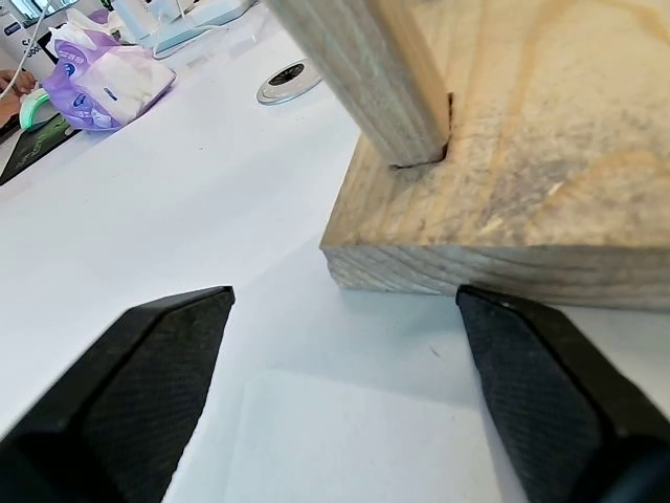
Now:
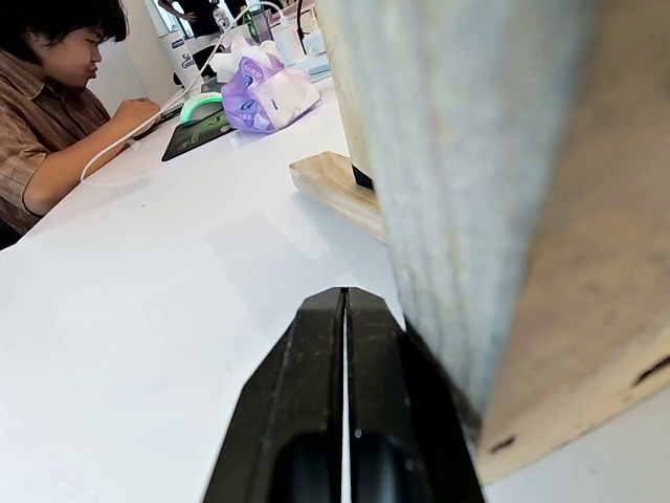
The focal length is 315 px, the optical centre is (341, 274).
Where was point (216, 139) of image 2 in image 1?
[60, 146]
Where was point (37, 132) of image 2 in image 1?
out of view
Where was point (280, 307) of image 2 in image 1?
hidden
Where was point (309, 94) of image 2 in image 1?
[156, 75]
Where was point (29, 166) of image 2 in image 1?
out of view
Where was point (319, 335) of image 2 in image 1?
on the gripper
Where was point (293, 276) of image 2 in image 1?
hidden
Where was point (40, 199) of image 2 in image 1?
out of view
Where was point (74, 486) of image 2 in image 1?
out of view
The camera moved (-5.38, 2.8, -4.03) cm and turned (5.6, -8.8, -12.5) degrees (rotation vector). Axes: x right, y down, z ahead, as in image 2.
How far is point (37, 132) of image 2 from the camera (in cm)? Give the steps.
Same point in image 1: out of view, so can't triangulate
Depth ≈ 69.7 cm
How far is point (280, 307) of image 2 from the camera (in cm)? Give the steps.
Same point in image 1: hidden, so can't triangulate
Depth ≈ 16.9 cm
